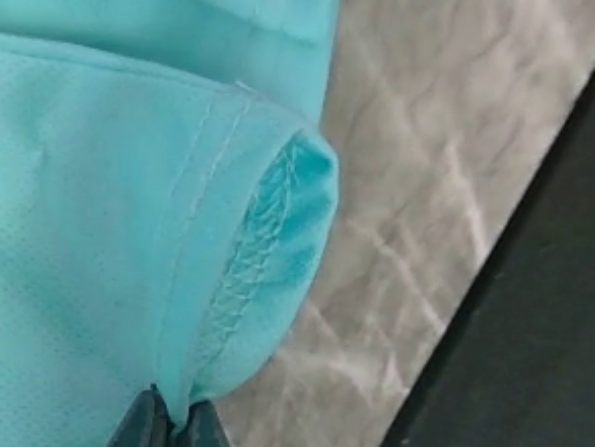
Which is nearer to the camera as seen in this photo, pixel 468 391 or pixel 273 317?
pixel 273 317

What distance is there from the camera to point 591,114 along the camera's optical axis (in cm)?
22.1

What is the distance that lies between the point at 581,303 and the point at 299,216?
116 millimetres

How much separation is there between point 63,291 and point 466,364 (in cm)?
10.8

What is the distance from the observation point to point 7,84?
148 millimetres

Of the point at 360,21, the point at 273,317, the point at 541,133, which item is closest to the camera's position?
the point at 273,317

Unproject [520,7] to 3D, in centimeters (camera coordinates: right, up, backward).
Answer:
(5.5, 5.3, -21.1)

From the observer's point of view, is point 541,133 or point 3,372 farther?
point 541,133

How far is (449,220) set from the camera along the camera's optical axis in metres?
0.205

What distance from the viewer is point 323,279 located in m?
0.191

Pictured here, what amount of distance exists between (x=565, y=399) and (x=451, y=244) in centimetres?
5.8

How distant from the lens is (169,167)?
0.485 ft

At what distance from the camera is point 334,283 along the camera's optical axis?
19.2cm

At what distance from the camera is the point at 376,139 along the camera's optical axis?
195 mm

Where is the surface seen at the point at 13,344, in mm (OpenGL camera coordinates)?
(-56, -24, -150)

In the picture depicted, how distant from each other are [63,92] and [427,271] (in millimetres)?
100

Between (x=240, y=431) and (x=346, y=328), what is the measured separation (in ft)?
0.118

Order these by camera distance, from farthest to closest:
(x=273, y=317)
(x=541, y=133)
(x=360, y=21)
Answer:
1. (x=541, y=133)
2. (x=360, y=21)
3. (x=273, y=317)

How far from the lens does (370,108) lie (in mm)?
194

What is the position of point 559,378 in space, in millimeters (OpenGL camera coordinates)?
(71, -43, -221)

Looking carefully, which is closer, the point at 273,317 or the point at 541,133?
the point at 273,317

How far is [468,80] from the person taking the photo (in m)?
0.205

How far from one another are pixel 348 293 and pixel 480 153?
0.050 meters
